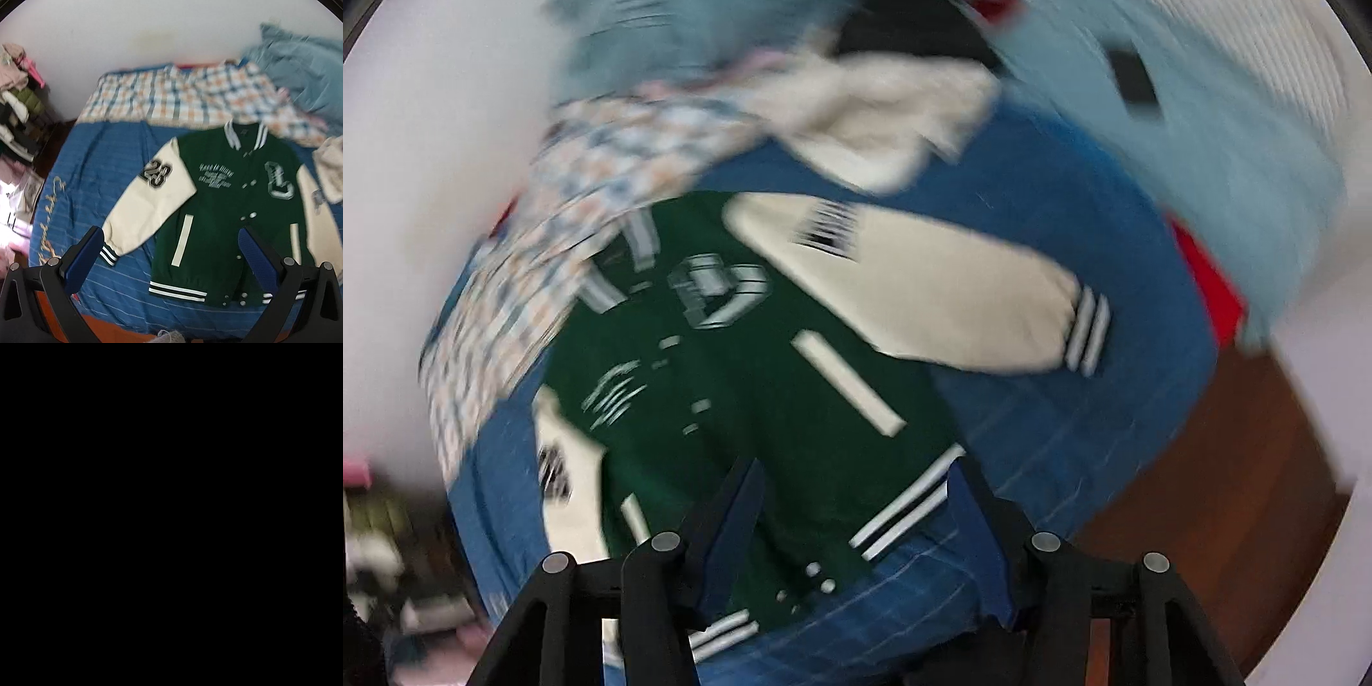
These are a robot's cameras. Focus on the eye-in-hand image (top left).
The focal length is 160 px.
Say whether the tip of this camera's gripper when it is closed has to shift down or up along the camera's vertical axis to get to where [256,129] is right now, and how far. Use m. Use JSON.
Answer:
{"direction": "up", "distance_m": 0.215}

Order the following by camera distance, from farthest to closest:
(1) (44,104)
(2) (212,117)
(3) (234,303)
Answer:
1. (1) (44,104)
2. (2) (212,117)
3. (3) (234,303)

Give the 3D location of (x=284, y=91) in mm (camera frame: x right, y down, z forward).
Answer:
(559, -408, 585)

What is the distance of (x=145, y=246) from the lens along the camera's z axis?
43.4 cm

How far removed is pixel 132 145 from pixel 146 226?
0.34 meters

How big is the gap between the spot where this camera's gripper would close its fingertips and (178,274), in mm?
337

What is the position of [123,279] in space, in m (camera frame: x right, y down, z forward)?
(-0.142, 0.314, 0.382)

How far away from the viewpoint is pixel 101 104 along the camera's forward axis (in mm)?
823

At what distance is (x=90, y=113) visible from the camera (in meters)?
0.80

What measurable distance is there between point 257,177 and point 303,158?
260mm

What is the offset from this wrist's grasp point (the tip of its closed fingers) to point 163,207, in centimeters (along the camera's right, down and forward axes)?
(-2.5, 6.9, 35.7)

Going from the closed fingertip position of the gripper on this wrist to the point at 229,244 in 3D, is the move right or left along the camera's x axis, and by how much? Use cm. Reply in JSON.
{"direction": "right", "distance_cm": 16.3}

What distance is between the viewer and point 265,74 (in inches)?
24.55

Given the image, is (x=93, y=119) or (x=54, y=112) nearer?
(x=93, y=119)

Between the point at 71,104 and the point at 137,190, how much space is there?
1440 mm

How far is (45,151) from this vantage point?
1.45 m

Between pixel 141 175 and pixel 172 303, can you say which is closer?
pixel 172 303

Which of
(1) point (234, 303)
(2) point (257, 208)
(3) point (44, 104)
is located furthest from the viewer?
(3) point (44, 104)

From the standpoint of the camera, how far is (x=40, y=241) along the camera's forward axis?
1.513 feet

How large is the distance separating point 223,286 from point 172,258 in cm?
16.7

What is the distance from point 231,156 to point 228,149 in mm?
27

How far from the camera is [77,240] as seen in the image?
462mm

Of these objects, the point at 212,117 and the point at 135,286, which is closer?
the point at 135,286

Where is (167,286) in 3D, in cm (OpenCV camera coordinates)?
(-1.1, 30.5, 35.2)

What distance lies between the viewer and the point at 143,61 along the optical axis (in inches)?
37.84

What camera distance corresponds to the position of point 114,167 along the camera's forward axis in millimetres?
599

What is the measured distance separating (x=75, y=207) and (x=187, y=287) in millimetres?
481
